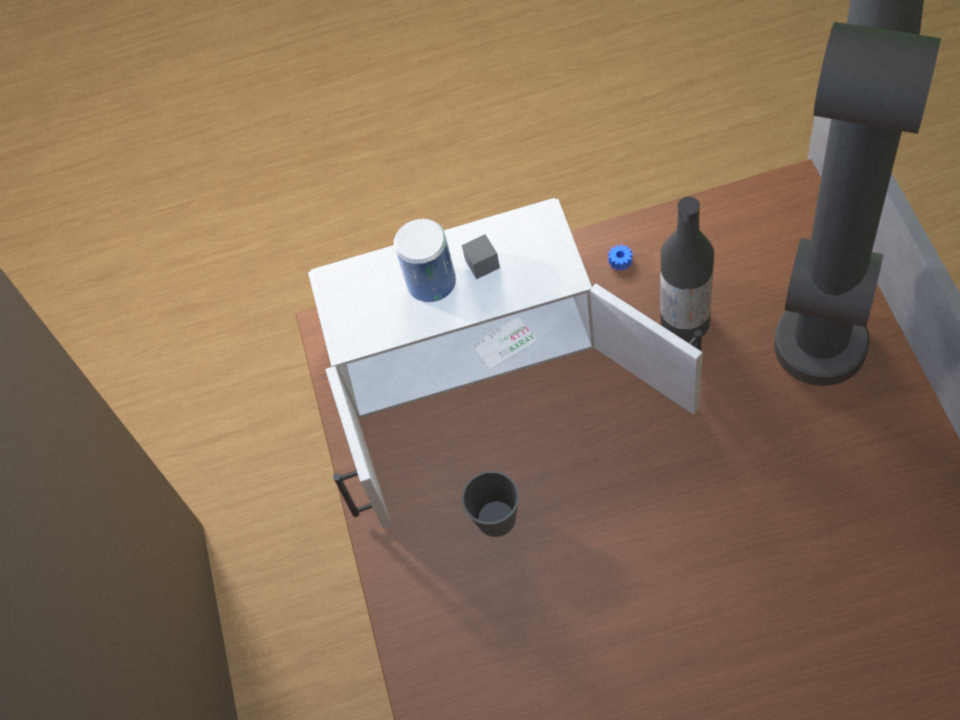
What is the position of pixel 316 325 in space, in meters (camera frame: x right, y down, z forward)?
(-0.262, -0.055, 2.097)

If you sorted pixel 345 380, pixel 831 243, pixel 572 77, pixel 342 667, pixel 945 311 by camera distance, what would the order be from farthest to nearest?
1. pixel 572 77
2. pixel 342 667
3. pixel 345 380
4. pixel 945 311
5. pixel 831 243

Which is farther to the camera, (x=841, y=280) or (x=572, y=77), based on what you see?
(x=572, y=77)

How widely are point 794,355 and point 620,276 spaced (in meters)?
0.31

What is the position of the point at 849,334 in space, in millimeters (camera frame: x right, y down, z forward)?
(533, -37, 1890)

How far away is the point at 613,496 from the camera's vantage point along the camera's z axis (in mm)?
1891

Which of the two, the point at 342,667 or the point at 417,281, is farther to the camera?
the point at 342,667

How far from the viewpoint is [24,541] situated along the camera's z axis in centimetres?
161.4

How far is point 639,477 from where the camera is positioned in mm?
1901

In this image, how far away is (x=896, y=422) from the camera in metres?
1.90

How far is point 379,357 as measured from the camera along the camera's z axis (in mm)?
2044

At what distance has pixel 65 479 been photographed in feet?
6.08

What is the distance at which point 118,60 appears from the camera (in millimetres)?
3343

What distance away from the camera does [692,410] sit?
1929mm

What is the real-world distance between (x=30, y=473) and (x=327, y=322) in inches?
18.00

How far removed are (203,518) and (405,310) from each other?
99.0 centimetres

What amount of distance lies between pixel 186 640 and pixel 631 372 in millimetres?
910
